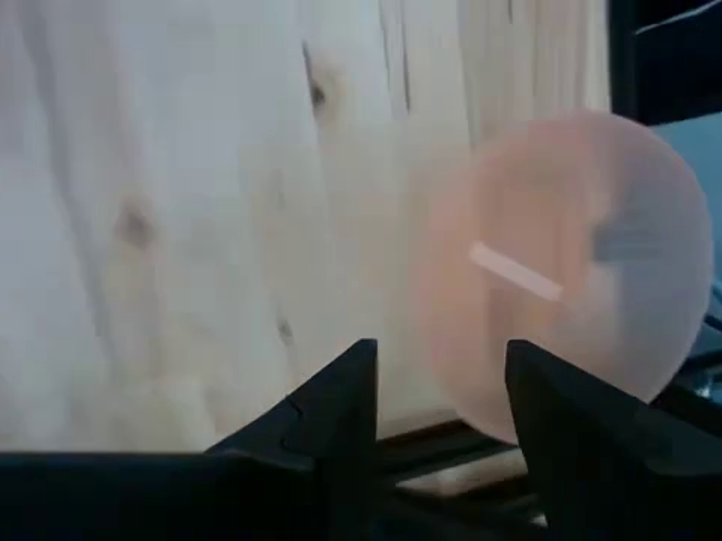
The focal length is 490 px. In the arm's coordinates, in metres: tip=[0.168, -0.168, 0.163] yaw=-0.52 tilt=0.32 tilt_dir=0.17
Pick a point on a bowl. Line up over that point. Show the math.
Bowl: at (563, 278)
Spot straight below the gripper: (318, 254)
Error right in the picture ≈ 0.179 m
Error up in the picture ≈ -0.021 m
Picture right, in the arm's axes = (cos(yaw), sin(yaw)) = (cos(-0.52), sin(-0.52)) = (0.868, -0.497)
Picture up, in the arm's axes = (-sin(yaw), cos(yaw)) = (0.497, 0.868)
Move = error right × picture right + error up × picture up = 0.179 × (0.868, -0.497) + (-0.021) × (0.497, 0.868) = (0.145, -0.107) m
Goal = tip + move = (0.168, -0.168) + (0.145, -0.107) = (0.313, -0.275) m
Length of the move = √(0.145² + (-0.107)²) = 0.180 m
Lined up already (within 0.02 m)? 0.180 ≥ 0.02, so no
